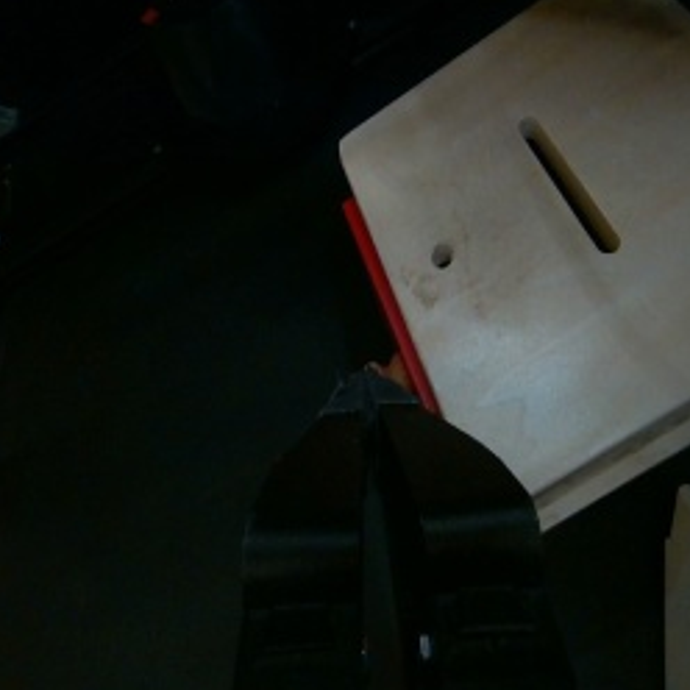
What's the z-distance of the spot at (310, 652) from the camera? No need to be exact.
Roughly 7cm.
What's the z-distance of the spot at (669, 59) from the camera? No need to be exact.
Roughly 18cm.
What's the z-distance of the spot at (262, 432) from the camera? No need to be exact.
Roughly 31cm.
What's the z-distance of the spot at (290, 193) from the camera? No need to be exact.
Roughly 38cm.
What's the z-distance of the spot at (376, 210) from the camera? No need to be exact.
Roughly 20cm.
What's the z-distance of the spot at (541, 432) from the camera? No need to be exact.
Roughly 15cm.
